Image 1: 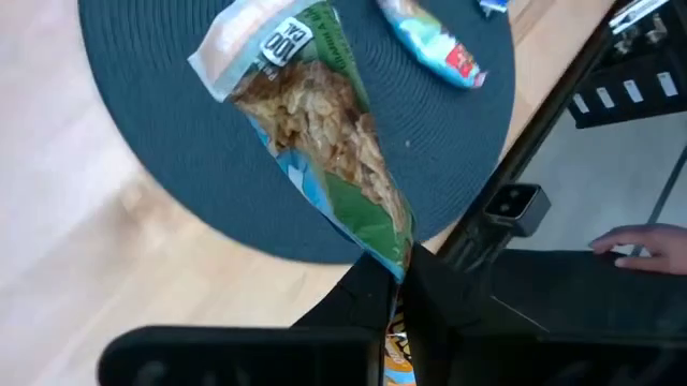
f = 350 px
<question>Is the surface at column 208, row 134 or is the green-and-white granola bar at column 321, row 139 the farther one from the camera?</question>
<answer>the surface at column 208, row 134</answer>
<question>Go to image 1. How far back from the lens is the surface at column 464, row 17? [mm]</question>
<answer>347 mm</answer>
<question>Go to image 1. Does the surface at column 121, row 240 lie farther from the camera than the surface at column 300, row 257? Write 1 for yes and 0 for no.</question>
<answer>0</answer>
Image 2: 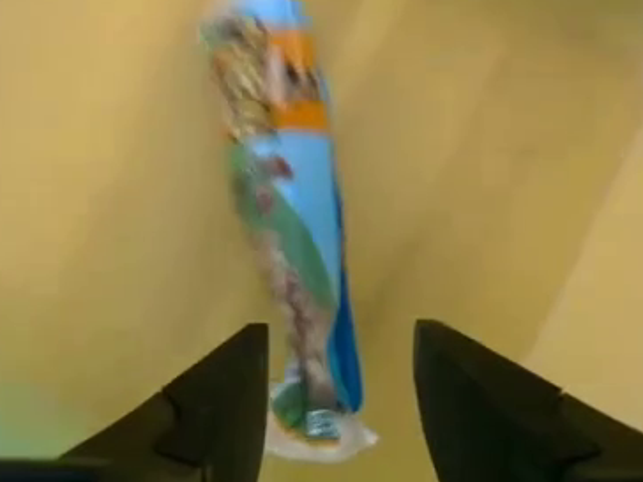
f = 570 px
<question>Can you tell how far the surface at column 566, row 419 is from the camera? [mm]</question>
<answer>70 mm</answer>
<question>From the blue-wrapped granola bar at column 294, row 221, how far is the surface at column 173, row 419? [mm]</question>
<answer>83 mm</answer>
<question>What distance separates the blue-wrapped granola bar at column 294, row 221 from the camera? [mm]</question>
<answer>146 mm</answer>
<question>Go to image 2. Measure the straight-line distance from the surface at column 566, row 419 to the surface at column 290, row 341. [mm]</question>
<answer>86 mm</answer>
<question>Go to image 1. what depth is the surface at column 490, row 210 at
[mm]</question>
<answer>342 mm</answer>
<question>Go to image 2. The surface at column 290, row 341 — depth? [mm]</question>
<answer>147 mm</answer>
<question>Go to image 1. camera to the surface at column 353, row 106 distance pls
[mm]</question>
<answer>82 mm</answer>
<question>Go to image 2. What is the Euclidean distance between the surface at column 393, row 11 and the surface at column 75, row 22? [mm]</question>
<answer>99 mm</answer>
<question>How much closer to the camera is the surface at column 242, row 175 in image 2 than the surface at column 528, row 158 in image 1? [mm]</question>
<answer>237 mm</answer>
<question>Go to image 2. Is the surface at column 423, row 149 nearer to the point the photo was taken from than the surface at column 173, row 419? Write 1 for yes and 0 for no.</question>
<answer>0</answer>
